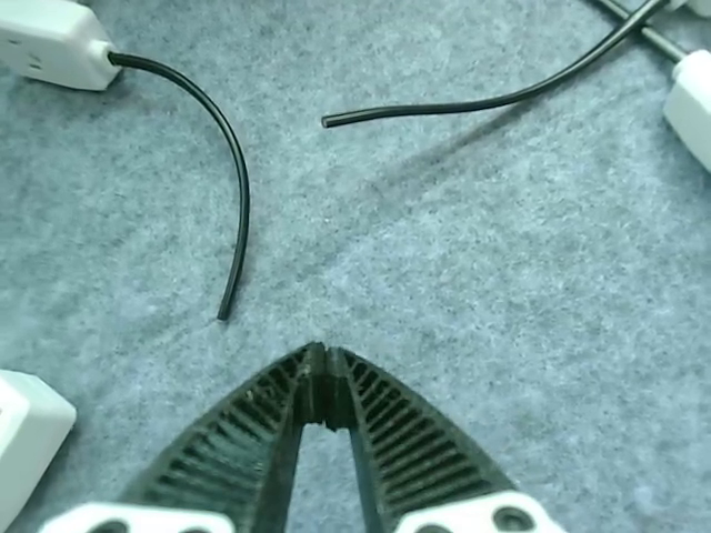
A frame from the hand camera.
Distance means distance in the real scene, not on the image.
Query: How long would a straight line from the point at column 100, row 428 to the point at column 352, row 170 be? Reply in plain English.
Result: Measured point to point, the point at column 100, row 428 and the point at column 352, row 170 are 12.9 cm apart.
Query: Estimate the distance that separates the point at column 660, row 301 and the point at column 181, row 44. Reply in plain English.
Result: The 3D distance between the point at column 660, row 301 and the point at column 181, row 44 comes to 22.2 cm.
Query: Tell me the distance from the viewpoint to the point at column 660, row 301. Reply in plain English.
Result: Along the camera's viewing axis, the point at column 660, row 301 is 15.4 cm out.
